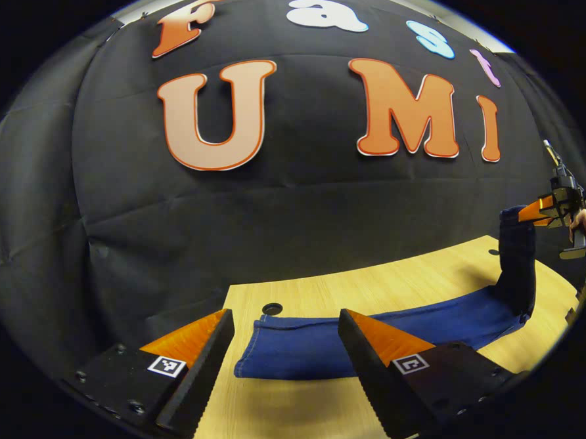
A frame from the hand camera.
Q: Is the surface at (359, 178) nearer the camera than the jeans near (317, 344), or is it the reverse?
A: jeans near (317, 344)
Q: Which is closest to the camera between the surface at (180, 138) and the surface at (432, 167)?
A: surface at (180, 138)
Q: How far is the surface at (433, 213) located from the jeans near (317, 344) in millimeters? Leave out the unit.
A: 554
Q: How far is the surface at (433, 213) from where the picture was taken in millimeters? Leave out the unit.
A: 571
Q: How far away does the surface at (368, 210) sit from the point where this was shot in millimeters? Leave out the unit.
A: 561
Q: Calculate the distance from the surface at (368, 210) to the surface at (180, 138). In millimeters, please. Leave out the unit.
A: 544
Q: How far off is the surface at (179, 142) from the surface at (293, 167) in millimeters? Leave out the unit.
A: 301
